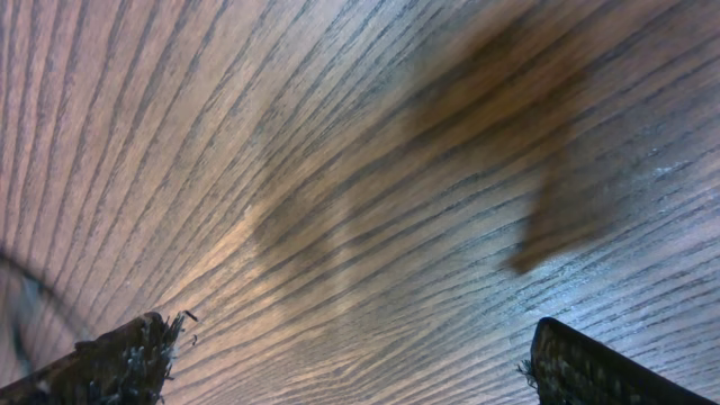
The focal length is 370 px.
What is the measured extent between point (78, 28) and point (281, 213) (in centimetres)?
9.0

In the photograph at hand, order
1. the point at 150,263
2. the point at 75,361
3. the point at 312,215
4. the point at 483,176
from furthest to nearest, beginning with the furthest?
the point at 150,263 → the point at 312,215 → the point at 483,176 → the point at 75,361

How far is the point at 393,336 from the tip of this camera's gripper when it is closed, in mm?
46

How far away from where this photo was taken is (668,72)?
0.257 feet

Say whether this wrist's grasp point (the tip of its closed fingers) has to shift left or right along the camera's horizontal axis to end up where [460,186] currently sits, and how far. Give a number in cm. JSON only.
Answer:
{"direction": "right", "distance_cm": 3.0}

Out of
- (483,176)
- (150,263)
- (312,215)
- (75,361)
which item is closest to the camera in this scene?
(75,361)

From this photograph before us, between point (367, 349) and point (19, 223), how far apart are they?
0.592 ft

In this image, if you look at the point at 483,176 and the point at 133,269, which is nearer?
the point at 483,176

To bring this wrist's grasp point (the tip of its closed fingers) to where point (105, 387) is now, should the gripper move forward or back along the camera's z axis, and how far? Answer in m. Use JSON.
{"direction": "back", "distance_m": 0.028}

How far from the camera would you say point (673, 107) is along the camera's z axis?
81 millimetres

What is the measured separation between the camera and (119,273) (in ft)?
0.562

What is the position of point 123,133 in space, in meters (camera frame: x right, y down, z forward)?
(-0.086, -0.025, 0.133)

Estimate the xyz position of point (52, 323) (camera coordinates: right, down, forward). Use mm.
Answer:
(-180, 72, 213)

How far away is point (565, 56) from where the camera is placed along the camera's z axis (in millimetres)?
83

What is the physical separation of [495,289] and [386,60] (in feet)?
0.250

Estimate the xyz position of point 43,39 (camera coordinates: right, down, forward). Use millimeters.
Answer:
(-109, -56, 126)

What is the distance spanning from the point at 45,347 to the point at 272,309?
0.620 feet

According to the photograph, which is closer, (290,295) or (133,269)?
(290,295)

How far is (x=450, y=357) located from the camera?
5.20 inches

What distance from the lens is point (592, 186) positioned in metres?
0.093

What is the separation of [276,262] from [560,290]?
0.096 m

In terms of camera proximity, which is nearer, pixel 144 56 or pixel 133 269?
pixel 144 56

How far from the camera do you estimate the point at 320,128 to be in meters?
0.109

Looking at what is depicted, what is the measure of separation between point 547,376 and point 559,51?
77 mm

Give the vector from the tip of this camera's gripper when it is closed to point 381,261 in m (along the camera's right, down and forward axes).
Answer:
(0.009, -0.015, 0.028)

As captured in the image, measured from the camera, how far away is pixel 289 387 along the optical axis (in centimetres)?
17.0

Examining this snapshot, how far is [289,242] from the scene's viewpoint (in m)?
0.131
